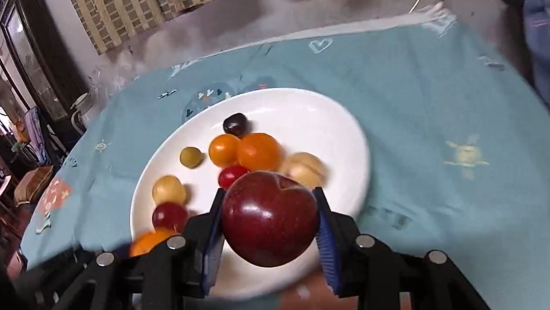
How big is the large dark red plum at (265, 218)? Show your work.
Real size ~ 3.9 cm
Edges: (223, 197), (312, 242)
Size in the image = sqrt((312 - 223)**2 + (242 - 197)**2) = 100 px
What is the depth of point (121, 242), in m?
0.245
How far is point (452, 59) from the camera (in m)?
0.272
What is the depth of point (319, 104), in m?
0.272
